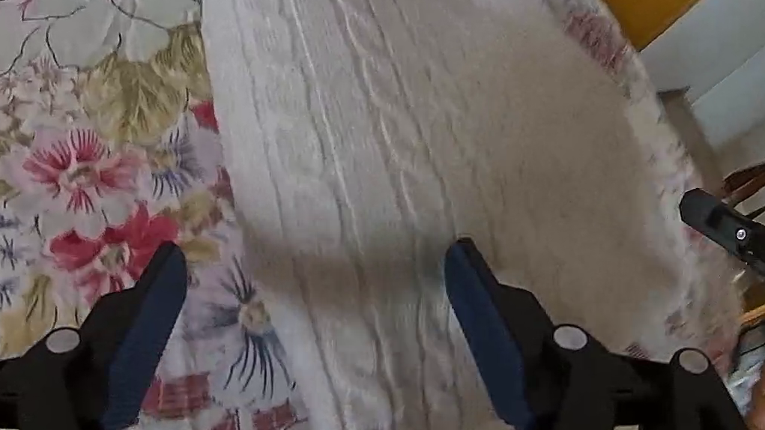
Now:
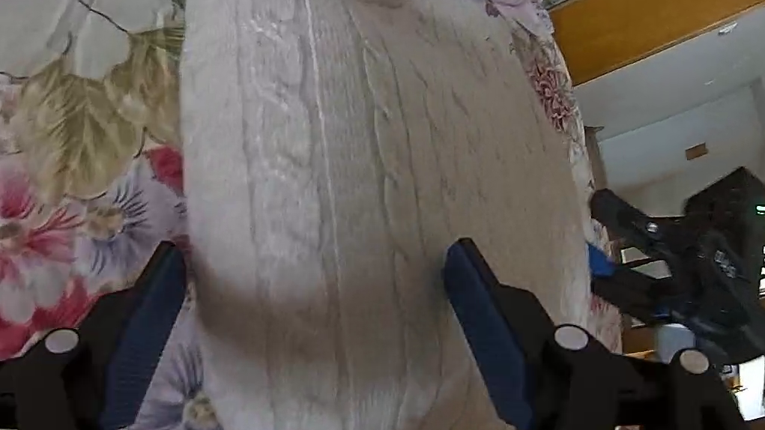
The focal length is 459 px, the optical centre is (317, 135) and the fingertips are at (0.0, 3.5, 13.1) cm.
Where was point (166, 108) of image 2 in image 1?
[203, 75]
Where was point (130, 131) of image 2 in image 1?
[176, 93]
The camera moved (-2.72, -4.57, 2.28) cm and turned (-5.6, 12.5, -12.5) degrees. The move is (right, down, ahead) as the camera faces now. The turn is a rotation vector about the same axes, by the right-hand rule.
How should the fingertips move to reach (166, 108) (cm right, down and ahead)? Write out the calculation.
Same point in image 1: (203, 75)
Lens distortion: small
Without the rotation = (203, 75) rotated by (5.6, -12.5, 12.5) degrees = (109, -16)
Parallax in y = -16 − 108 = -124 px
Pixels from centre = -16 − 135 = -151 px
Depth = (focal length × move down − pixels from centre × move ahead) / parallax = (459 × (-4.57) − (-151) × 2.28) / (-124) = (-2097.63 − (-344.28)) / (-124) = -1753.35 / (-124) = 14.1 cm
Right of the camera = (x − centre x) × depth / focal length = (166 − 317) × 14.1 / 459 = -4.6 cm
Down from the camera = (y − centre y) × depth / focal length = (108 − 135) × 14.1 / 459 = -0.8 cm
Offset = (right, down, depth) − fingertips = (-4.6, -0.8, 14.1) − (0.0, 3.5, 13.1) = (-4.6, -4.3, 1.0) cm
If I closed now, would that point be between the fingertips? no
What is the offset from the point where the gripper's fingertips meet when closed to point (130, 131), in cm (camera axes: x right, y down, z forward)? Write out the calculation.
Same point in image 1: (176, 93)
Lens distortion: small
Without the rotation = (176, 93) rotated by (5.6, -12.5, 12.5) degrees = (73, -4)
Parallax in y = -4 − 131 = -135 px
Pixels from centre = -4 − 135 = -139 px
Depth = (focal length × move down − pixels from centre × move ahead) / parallax = (459 × (-4.57) − (-139) × 2.28) / (-135) = (-2097.63 − (-316.92)) / (-135) = -1780.71 / (-135) = 13.2 cm
Right of the camera ≈ -5.7 cm
Down from the camera ≈ -0.1 cm
Offset = (right, down, depth) − fingertips = (-5.7, -0.1, 13.2) − (0.0, 3.5, 13.1) = (-5.7, -3.6, 0.1) cm
If I closed now, would that point be between the fingertips? no
